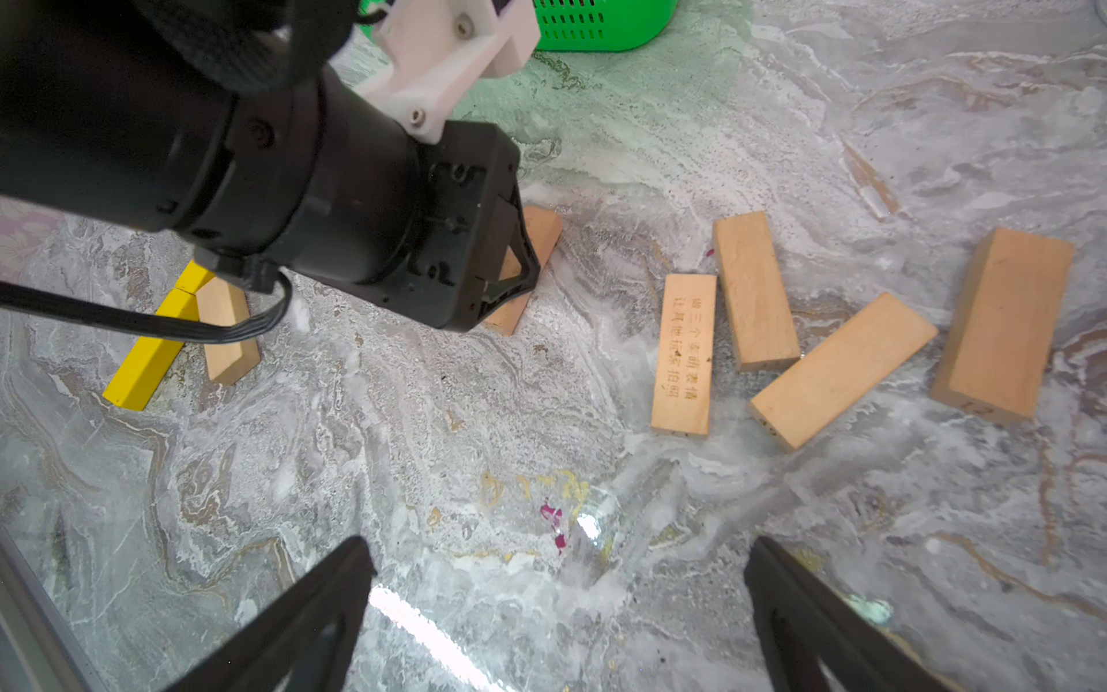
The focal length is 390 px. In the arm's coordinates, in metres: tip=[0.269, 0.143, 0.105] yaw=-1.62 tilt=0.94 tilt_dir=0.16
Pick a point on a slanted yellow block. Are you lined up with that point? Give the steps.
Slanted yellow block: at (147, 361)
Spot straight below the gripper: (611, 551)
Offset right in the picture ≈ -0.349 m
Offset up in the picture ≈ 0.114 m
Picture right, in the arm's axes = (cos(yaw), sin(yaw)) = (cos(-1.62), sin(-1.62)) = (-0.049, -0.999)
Picture up, in the arm's axes = (-sin(yaw), cos(yaw)) = (0.999, -0.049)
Move = offset right · picture right + offset up · picture up = -0.349 · (-0.049, -0.999) + 0.114 · (0.999, -0.049) = (0.131, 0.343) m
New position = tip + move = (0.269, 0.143) + (0.131, 0.343) = (0.400, 0.486) m
Length of the move = √(0.131² + 0.343²) = 0.367 m
Lined up (within 0.02 m)? 0.367 ≥ 0.02, so no
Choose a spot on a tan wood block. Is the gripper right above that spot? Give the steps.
Tan wood block: at (543, 222)
Spot straight below the gripper: (611, 551)
Offset right in the picture ≈ -0.029 m
Offset up in the picture ≈ 0.168 m
Picture right, in the arm's axes = (cos(yaw), sin(yaw)) = (cos(-1.62), sin(-1.62)) = (-0.049, -0.999)
Picture up, in the arm's axes = (-sin(yaw), cos(yaw)) = (0.999, -0.049)
Move = offset right · picture right + offset up · picture up = -0.029 · (-0.049, -0.999) + 0.168 · (0.999, -0.049) = (0.169, 0.021) m
New position = tip + move = (0.269, 0.143) + (0.169, 0.021) = (0.438, 0.164) m
Length of the move = √(0.169² + 0.021²) = 0.170 m
Lined up (within 0.02 m)? 0.170 ≥ 0.02, so no
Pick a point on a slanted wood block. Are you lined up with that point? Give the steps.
Slanted wood block: at (682, 390)
Spot straight below the gripper: (611, 551)
Offset right in the picture ≈ 0.039 m
Offset up in the picture ≈ 0.063 m
Picture right, in the arm's axes = (cos(yaw), sin(yaw)) = (cos(-1.62), sin(-1.62)) = (-0.049, -0.999)
Picture up, in the arm's axes = (-sin(yaw), cos(yaw)) = (0.999, -0.049)
Move = offset right · picture right + offset up · picture up = 0.039 · (-0.049, -0.999) + 0.063 · (0.999, -0.049) = (0.061, -0.042) m
New position = tip + move = (0.269, 0.143) + (0.061, -0.042) = (0.330, 0.101) m
Length of the move = √(0.061² + (-0.042)²) = 0.074 m
Lined up (within 0.02 m)? 0.074 ≥ 0.02, so no
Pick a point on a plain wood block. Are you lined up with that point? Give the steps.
Plain wood block: at (885, 333)
Spot straight below the gripper: (611, 551)
Offset right in the picture ≈ 0.123 m
Offset up in the picture ≈ 0.079 m
Picture right, in the arm's axes = (cos(yaw), sin(yaw)) = (cos(-1.62), sin(-1.62)) = (-0.049, -0.999)
Picture up, in the arm's axes = (-sin(yaw), cos(yaw)) = (0.999, -0.049)
Move = offset right · picture right + offset up · picture up = 0.123 · (-0.049, -0.999) + 0.079 · (0.999, -0.049) = (0.073, -0.127) m
New position = tip + move = (0.269, 0.143) + (0.073, -0.127) = (0.342, 0.016) m
Length of the move = √(0.073² + (-0.127)²) = 0.146 m
Lined up (within 0.02 m)? 0.146 ≥ 0.02, so no
